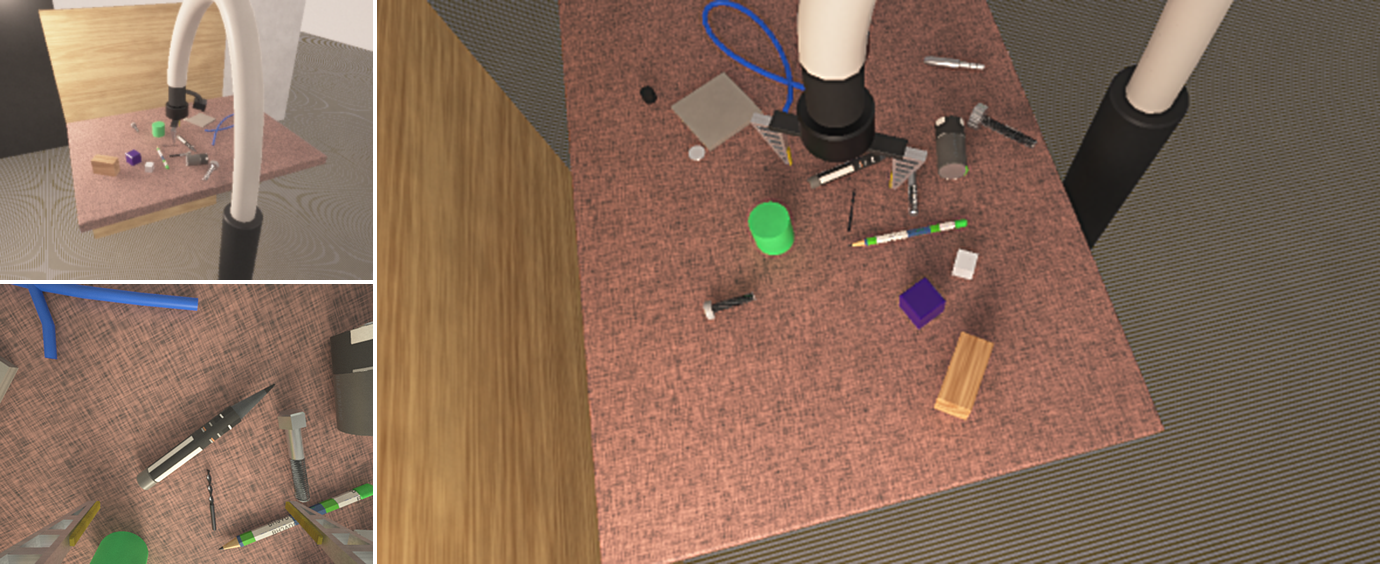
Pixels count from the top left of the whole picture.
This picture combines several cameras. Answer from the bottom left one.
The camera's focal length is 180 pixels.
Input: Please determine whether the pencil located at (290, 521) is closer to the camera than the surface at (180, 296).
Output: Nope
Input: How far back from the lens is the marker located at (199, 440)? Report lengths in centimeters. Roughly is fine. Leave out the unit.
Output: 12
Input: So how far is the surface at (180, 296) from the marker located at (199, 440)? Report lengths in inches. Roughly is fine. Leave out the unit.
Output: 4
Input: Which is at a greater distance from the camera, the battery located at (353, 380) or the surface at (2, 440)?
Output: surface at (2, 440)
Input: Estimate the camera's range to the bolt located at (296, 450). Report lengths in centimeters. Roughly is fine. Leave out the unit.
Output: 12
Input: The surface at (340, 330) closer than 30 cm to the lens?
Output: Yep
